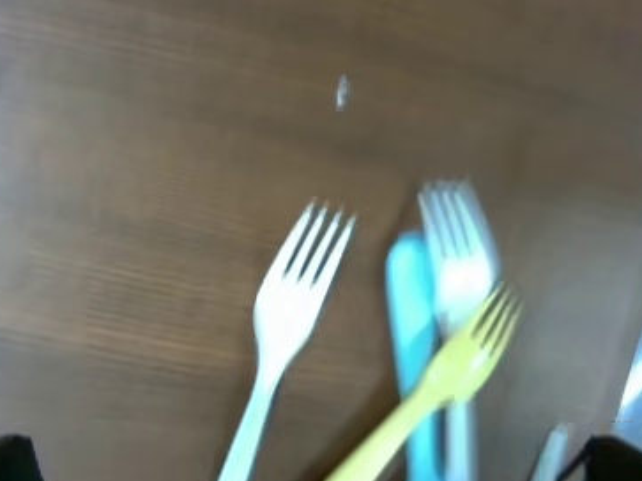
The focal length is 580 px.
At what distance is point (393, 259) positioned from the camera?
247 millimetres

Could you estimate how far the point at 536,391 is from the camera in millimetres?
268

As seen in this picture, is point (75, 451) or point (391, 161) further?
point (391, 161)

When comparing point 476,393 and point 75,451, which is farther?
point 476,393

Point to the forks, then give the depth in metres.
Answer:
[276,324], 0.234 metres

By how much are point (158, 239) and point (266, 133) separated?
0.201ft

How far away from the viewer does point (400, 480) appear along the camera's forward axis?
0.251 m

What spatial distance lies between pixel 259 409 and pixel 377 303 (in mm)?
67

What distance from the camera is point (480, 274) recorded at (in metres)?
0.246

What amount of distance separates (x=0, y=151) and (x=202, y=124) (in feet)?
0.247

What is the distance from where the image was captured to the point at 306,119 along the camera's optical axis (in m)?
0.242

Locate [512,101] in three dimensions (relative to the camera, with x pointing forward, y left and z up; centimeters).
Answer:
(26.6, -8.7, 6.3)

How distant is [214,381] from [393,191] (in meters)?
0.110

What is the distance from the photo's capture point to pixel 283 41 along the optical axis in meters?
0.240

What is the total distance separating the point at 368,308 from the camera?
24.7 cm

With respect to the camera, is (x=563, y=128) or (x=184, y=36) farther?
(x=563, y=128)

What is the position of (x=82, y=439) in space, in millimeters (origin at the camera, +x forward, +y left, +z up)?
(217, 93, -77)

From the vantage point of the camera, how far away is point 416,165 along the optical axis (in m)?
0.254
